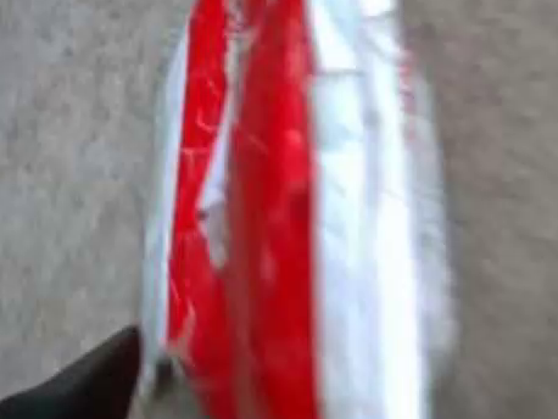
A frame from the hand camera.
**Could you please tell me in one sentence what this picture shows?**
The picture is a blurry close-up of a crinkled, shiny red and white packet against a rough grey-brown surface.

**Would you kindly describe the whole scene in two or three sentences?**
A shiny, creased packet with red and white or silvery areas fills the middle of the view, against a plain, rough-looking grey-brown surface. A dark shape, probably part of the gripper, reaches in at the lower left corner. The image is quite blurry, so no writing on the packet can be read.

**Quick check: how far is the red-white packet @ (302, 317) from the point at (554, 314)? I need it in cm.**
7.8 cm

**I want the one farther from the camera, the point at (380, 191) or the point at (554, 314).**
the point at (554, 314)

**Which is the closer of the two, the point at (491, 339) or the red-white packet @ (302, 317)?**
the red-white packet @ (302, 317)

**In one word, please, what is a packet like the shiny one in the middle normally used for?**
Packaging

